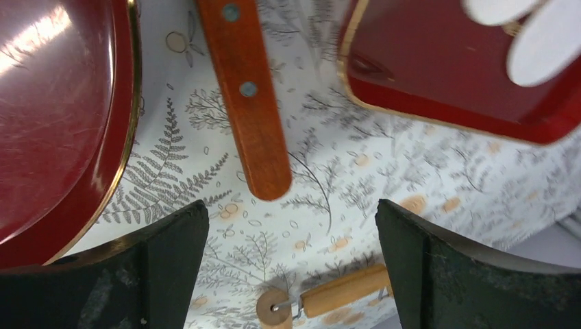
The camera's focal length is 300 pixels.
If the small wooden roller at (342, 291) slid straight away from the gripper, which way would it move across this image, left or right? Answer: right
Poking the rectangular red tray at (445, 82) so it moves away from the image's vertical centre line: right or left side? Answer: left
